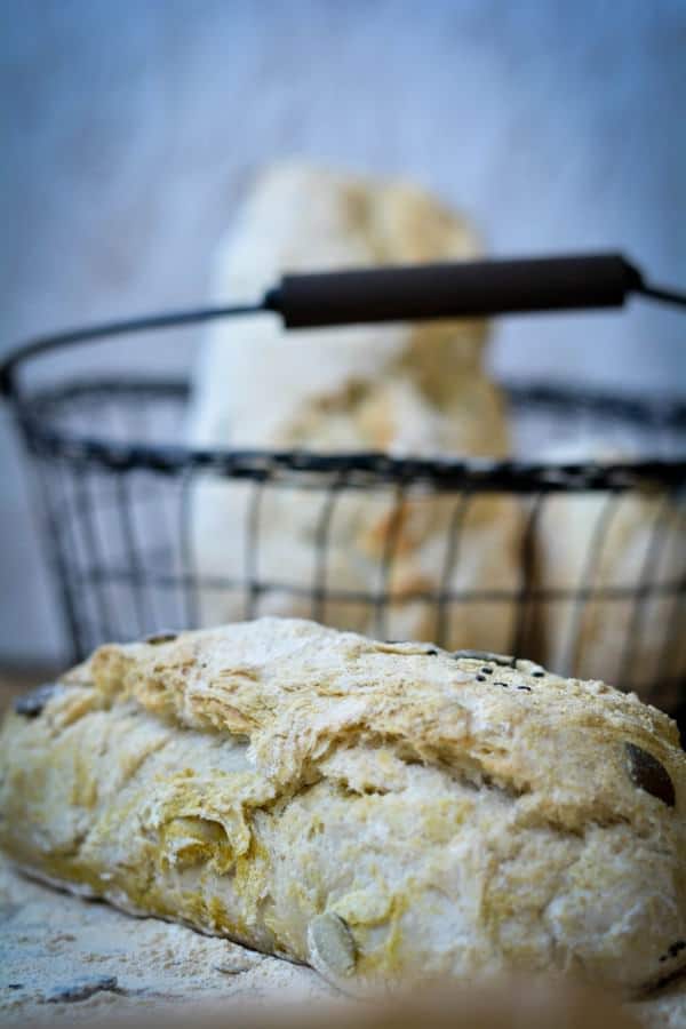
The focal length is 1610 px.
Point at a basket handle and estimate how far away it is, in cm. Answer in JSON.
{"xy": [455, 288], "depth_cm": 38.3}
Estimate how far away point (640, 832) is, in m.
0.268
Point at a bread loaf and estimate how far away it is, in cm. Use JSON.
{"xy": [350, 415], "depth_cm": 48.6}
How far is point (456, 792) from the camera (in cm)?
27.2
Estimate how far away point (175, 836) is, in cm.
29.0
